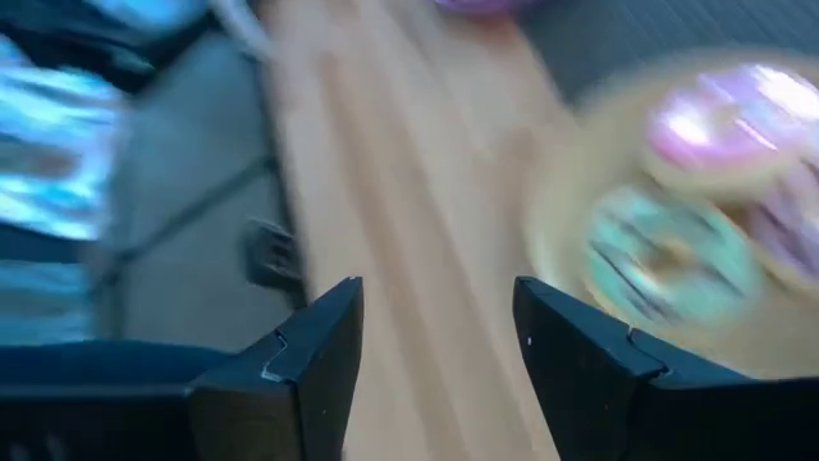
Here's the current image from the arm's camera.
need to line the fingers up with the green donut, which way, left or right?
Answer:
right
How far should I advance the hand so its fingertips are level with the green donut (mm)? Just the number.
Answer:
119
